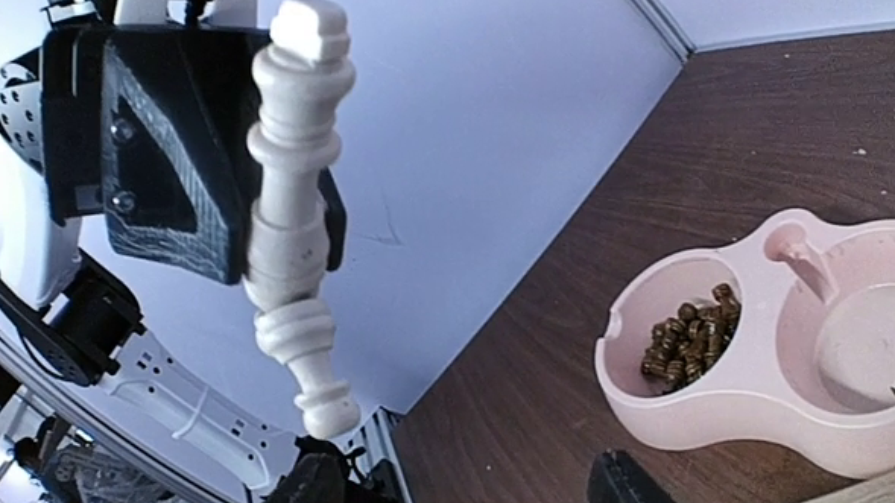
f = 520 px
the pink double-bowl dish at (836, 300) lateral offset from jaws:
10.0 inches to the right
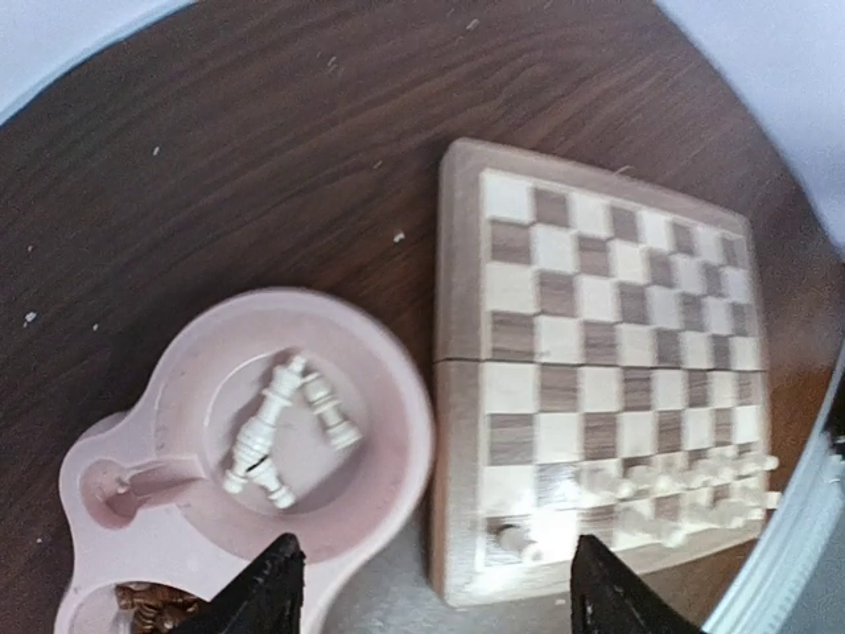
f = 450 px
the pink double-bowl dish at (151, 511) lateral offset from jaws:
5.3 inches to the left
